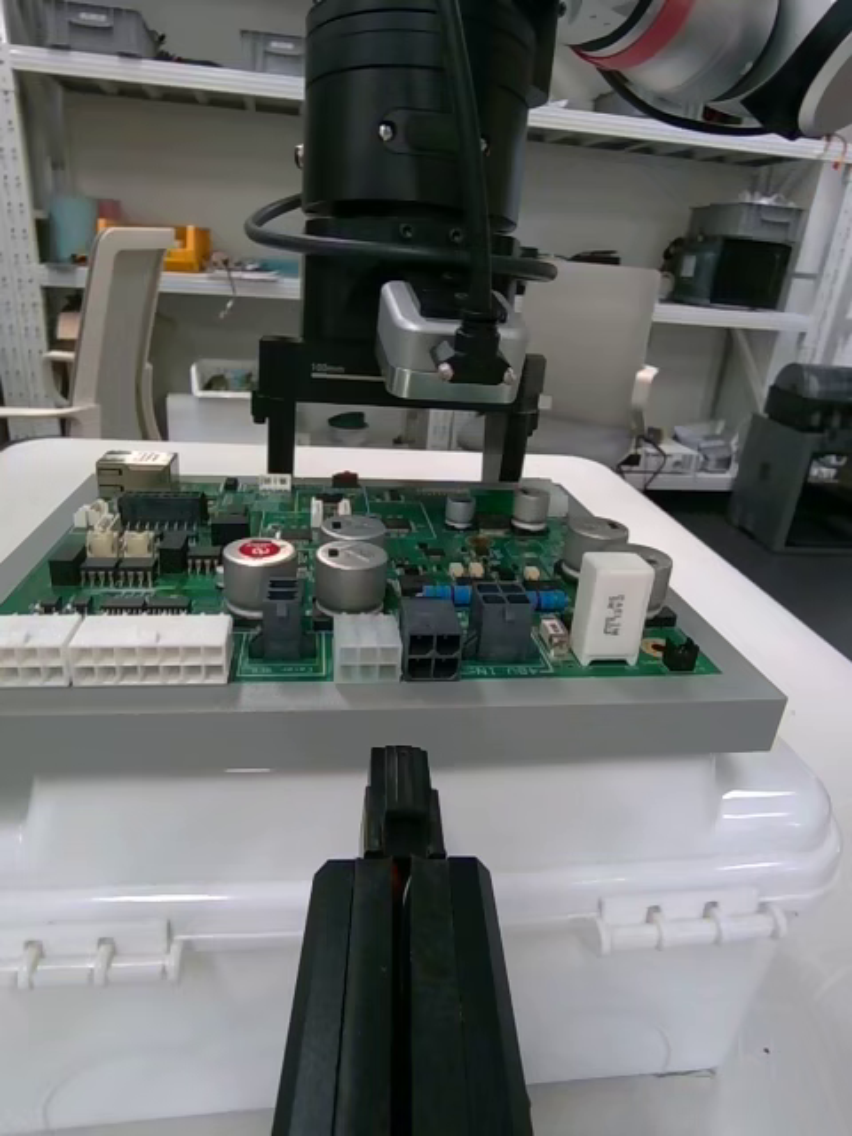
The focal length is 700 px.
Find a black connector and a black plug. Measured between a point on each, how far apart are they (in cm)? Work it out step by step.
Black connector: pixel (437, 636), depth ≈ 15.4 cm
Black plug: pixel (400, 799), depth ≈ 11.8 cm
Gap across the image ≈ 2.5 cm
Depth gap = 15.4 − 11.8 = 3.6 cm
Total distance = √(gap across the image² + depth gap²) = √(2.5² + 3.6²) = 4.4 cm
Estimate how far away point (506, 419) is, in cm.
30.0
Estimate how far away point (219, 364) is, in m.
2.56
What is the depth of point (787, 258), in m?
2.56
